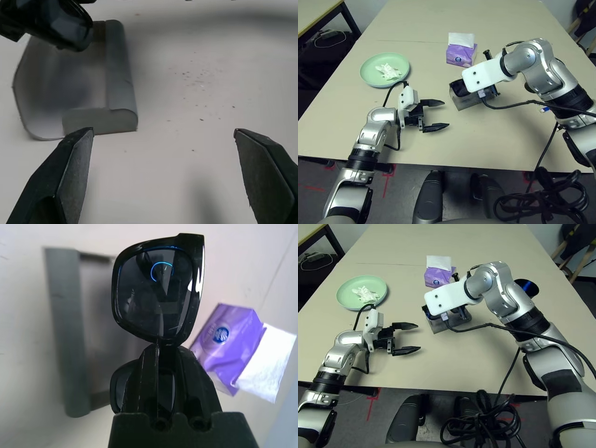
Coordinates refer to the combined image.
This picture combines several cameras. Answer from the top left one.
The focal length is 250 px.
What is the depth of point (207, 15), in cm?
34.5
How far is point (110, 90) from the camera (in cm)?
19.2
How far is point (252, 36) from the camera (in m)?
0.298
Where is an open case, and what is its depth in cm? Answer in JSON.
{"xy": [73, 90], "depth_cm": 23.0}
